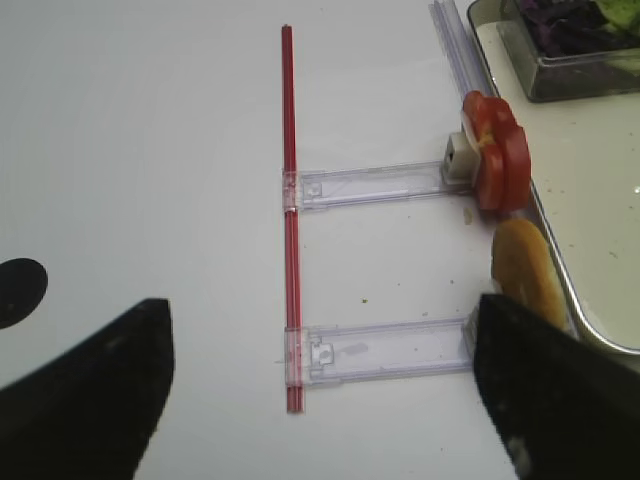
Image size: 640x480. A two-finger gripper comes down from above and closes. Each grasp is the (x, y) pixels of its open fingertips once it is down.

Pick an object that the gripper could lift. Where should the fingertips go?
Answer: [[424, 157], [538, 149]]

